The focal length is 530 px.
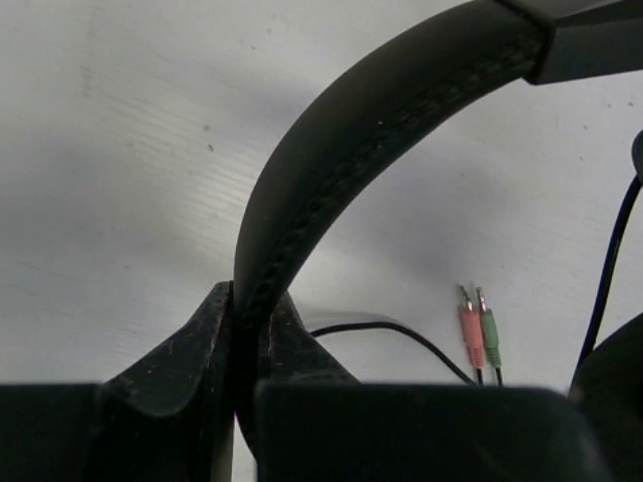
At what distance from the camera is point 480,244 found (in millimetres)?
295

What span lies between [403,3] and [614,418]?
0.202 m

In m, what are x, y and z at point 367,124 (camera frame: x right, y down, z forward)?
(0.008, -0.020, 0.092)

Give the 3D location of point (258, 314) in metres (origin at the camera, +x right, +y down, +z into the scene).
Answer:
(-0.013, 0.015, 0.108)

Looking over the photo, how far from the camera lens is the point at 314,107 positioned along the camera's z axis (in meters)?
0.107

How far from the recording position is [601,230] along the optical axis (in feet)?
1.060

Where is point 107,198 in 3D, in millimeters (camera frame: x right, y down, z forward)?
(-95, -19, 226)

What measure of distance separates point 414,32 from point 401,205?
177 millimetres

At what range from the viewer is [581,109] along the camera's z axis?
0.309 m

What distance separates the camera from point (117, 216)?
228 millimetres

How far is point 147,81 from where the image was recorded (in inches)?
8.92

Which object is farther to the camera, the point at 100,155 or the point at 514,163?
the point at 514,163

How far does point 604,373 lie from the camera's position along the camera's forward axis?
0.610 ft

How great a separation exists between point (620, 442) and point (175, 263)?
18.1 cm

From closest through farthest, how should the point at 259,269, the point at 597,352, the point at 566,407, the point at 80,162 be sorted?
the point at 566,407
the point at 259,269
the point at 597,352
the point at 80,162

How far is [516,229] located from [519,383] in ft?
0.291

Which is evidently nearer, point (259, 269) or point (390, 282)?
point (259, 269)

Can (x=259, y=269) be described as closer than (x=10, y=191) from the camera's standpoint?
Yes

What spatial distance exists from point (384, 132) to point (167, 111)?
6.54 inches

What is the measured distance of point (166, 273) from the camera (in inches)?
9.37

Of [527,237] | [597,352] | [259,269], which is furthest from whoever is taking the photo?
[527,237]

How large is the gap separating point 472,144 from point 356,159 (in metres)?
0.211

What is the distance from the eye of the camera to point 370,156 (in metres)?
0.092
